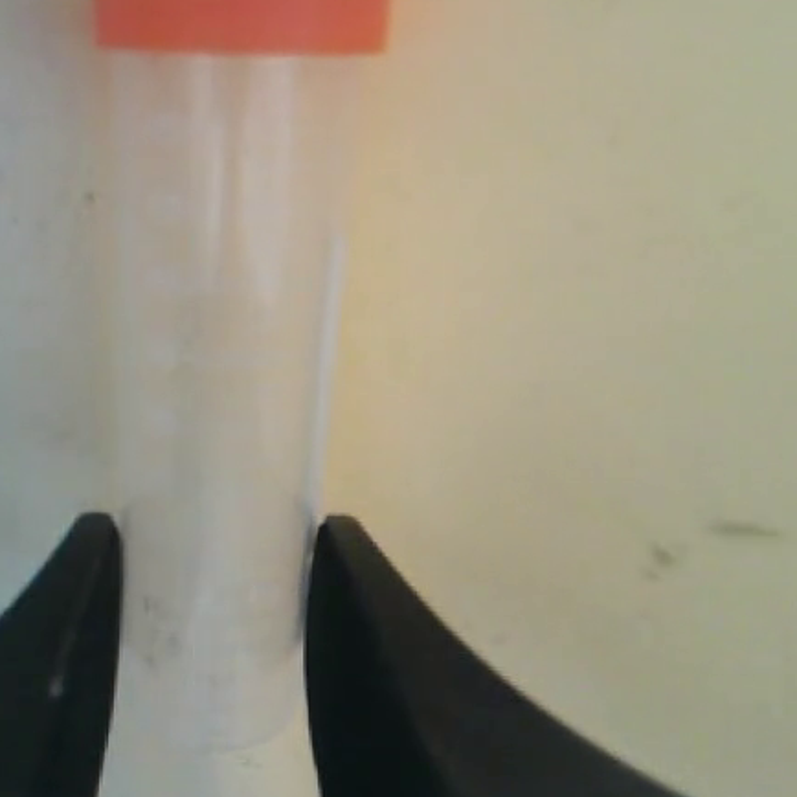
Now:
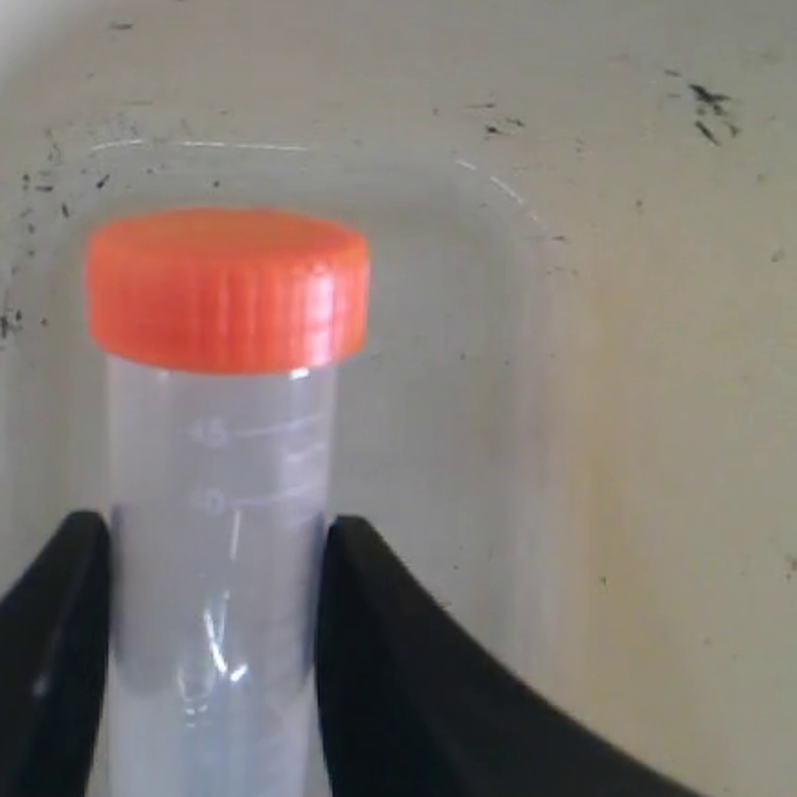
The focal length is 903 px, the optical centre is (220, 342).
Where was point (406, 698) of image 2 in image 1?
on the gripper
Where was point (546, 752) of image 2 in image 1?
on the gripper
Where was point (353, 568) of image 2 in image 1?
on the gripper
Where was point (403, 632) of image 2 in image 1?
on the gripper
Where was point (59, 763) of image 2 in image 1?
on the gripper
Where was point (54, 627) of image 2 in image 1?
on the gripper
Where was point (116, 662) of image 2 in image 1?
moved
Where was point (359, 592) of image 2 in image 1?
on the gripper
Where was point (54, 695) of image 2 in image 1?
on the gripper
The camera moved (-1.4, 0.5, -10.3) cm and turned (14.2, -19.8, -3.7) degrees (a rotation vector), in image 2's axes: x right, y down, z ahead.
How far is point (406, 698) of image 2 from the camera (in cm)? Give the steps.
Same point in image 1: it moves with the camera, so can't triangulate
Depth: about 7.7 cm
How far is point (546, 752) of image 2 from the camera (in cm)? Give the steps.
Same point in image 1: it moves with the camera, so can't triangulate
Depth: about 6.8 cm
